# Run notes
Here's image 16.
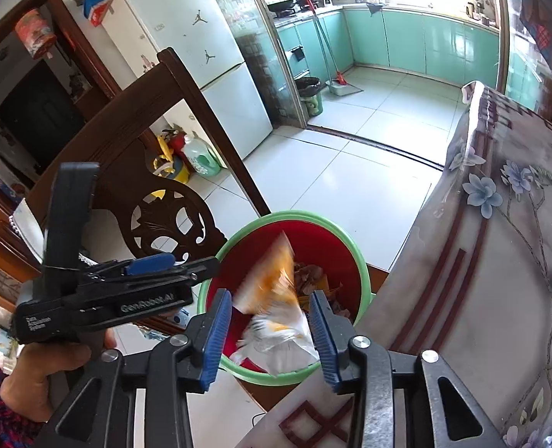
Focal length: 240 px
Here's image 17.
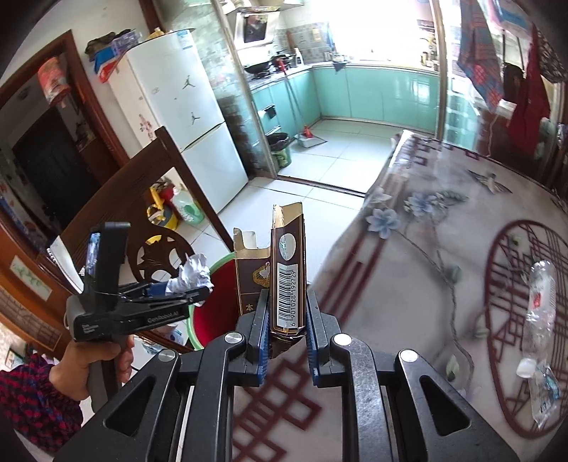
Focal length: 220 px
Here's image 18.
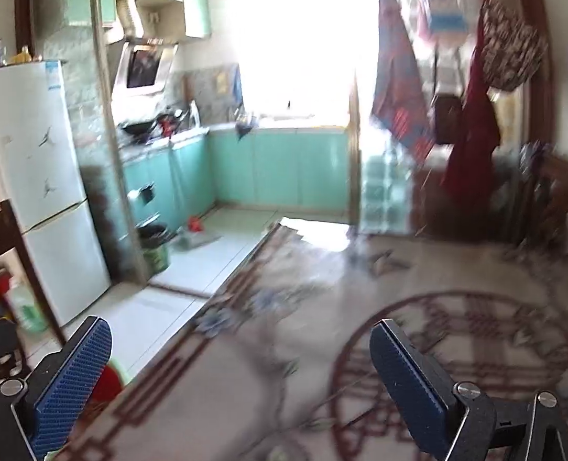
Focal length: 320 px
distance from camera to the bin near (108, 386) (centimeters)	49
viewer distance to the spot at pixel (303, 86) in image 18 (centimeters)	285
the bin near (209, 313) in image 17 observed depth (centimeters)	46
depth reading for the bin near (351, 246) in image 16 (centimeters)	30
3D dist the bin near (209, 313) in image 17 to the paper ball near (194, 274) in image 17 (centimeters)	24
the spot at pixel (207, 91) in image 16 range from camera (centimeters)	118
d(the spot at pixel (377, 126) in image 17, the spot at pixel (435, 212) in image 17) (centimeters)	232
